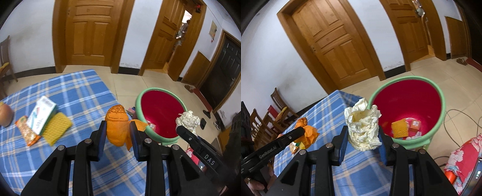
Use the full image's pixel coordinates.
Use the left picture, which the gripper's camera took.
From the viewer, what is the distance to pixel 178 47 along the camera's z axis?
58.05 inches

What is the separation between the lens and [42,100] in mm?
168

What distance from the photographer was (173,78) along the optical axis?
1713 mm

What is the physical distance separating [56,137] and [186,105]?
1651 millimetres

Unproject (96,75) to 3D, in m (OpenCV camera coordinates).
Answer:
(-0.091, -0.098, 0.359)

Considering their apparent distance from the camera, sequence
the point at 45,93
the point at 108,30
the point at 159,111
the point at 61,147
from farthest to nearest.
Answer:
1. the point at 108,30
2. the point at 159,111
3. the point at 45,93
4. the point at 61,147

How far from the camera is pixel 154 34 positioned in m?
0.971

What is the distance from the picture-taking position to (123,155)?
178mm

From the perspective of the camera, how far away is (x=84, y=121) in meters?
0.215

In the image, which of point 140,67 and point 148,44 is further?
point 140,67

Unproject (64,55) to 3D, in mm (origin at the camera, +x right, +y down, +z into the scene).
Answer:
(-857, -696, 1137)

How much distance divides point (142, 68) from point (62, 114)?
142.1 cm

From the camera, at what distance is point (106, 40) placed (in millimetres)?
1154

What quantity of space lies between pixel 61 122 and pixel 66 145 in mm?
55

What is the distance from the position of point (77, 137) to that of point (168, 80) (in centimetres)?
189.4

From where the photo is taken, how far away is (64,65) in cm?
124.7

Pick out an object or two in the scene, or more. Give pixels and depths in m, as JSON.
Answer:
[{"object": "orange peel", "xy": [117, 125], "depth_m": 0.109}, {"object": "table", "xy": [78, 90], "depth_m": 0.284}]

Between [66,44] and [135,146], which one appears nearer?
[135,146]
